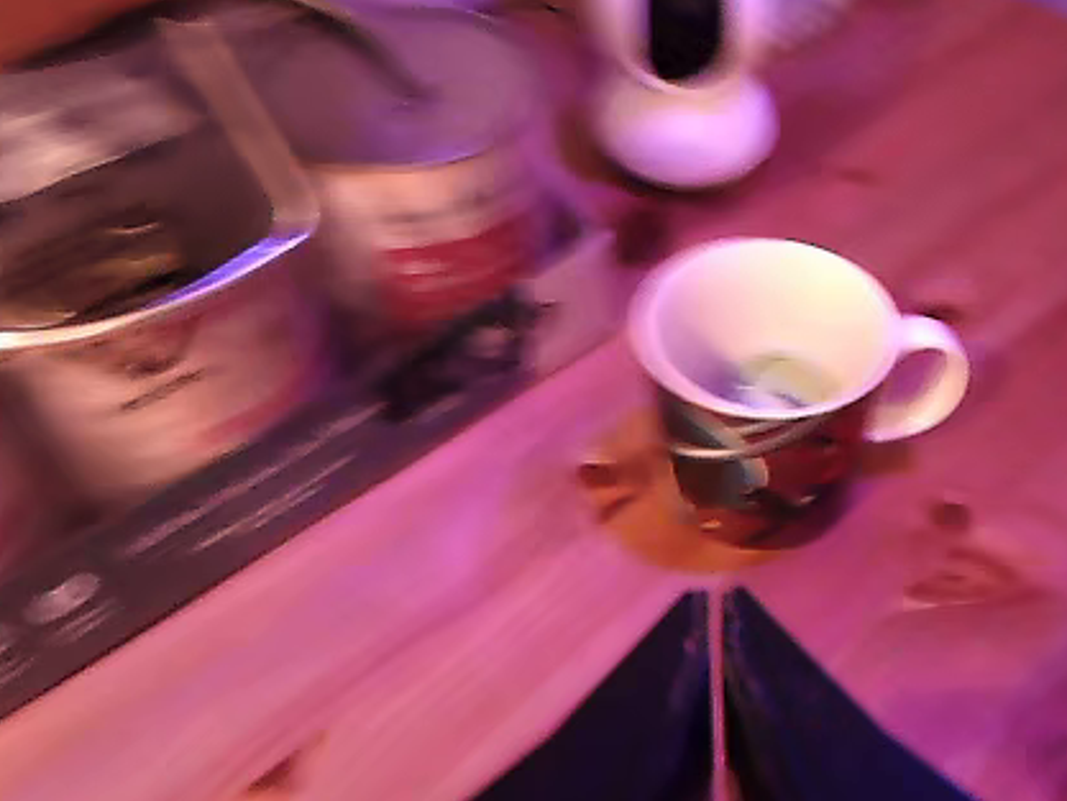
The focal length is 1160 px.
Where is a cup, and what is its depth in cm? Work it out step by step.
Location: (779, 359)
Endpoints: (677, 258), (857, 464)
Size in the image = sqrt((857 - 677)^2 + (464 - 258)^2) = 274 px
Physical size ≈ 9.1 cm
Depth = focal length * physical size / size in the image = 1160 * 9.1 / 274 = 38.5 cm
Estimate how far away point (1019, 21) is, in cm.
64.9
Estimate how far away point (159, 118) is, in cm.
37.0
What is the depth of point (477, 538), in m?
0.41
